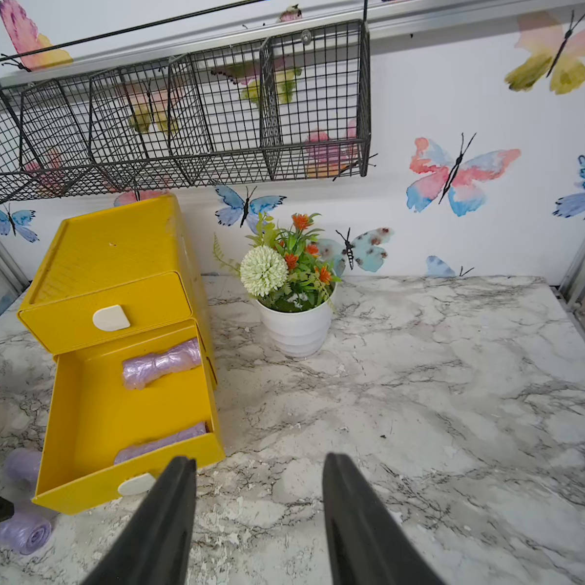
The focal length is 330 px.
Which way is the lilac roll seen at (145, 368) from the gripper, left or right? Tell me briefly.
Left!
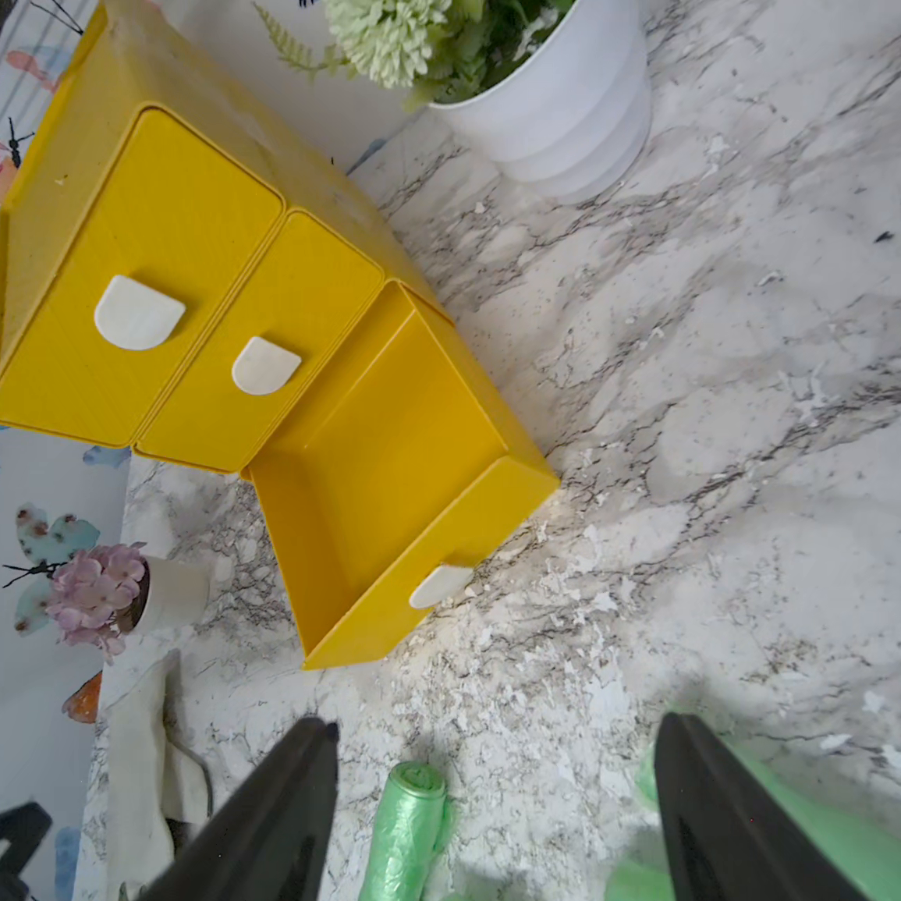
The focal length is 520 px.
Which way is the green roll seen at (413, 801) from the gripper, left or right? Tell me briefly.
Left!
